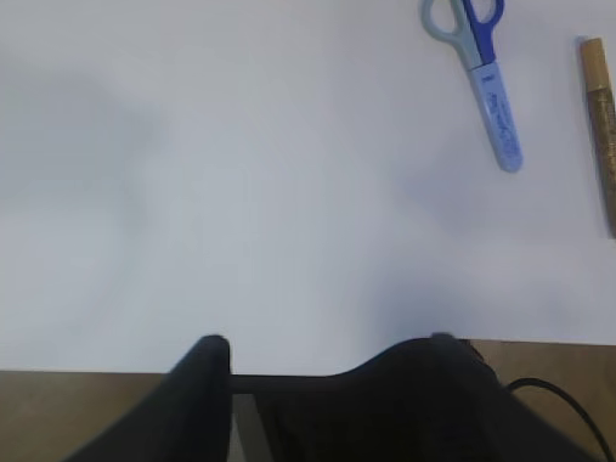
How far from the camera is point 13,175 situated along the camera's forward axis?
316mm

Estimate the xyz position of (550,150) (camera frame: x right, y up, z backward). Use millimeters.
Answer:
(155, 51, -379)

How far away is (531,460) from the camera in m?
0.076

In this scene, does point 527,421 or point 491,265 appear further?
point 491,265

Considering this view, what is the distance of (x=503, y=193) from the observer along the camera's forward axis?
37.4 cm

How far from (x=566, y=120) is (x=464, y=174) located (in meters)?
0.078

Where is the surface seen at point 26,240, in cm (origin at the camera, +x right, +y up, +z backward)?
(-14.8, -0.5, -31.8)

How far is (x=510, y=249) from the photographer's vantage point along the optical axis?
0.375m

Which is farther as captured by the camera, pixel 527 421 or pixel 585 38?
pixel 585 38

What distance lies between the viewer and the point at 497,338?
0.375 m

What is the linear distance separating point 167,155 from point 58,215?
0.213ft

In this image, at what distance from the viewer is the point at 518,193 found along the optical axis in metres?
0.375

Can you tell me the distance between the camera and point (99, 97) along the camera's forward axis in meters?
0.324

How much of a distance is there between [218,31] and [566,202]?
0.240 m

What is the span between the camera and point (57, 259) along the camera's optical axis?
0.322m

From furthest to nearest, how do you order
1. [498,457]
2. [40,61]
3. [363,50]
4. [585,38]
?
[585,38]
[363,50]
[40,61]
[498,457]

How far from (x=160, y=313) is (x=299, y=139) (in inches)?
4.94

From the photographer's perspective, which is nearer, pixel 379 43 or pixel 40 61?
pixel 40 61

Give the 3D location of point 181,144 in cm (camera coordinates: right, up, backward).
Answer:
(-7.0, 4.8, -33.3)

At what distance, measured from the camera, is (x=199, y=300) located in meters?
0.337

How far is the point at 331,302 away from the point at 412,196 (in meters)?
0.081

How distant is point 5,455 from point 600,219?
40.38 inches

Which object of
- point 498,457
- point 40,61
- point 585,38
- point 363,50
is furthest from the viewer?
point 585,38
